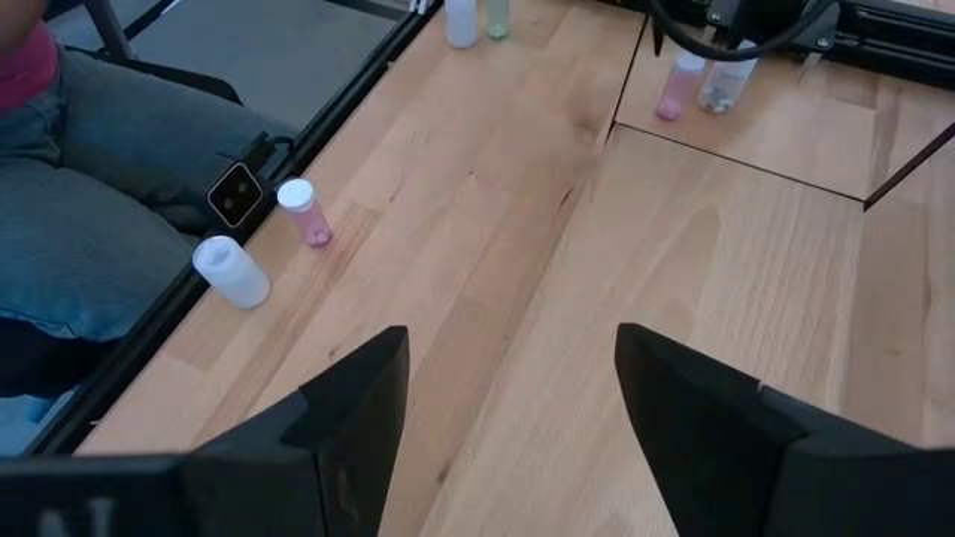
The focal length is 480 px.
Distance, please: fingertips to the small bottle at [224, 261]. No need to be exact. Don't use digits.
twenty-nine centimetres
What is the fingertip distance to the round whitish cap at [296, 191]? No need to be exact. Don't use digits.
thirty centimetres
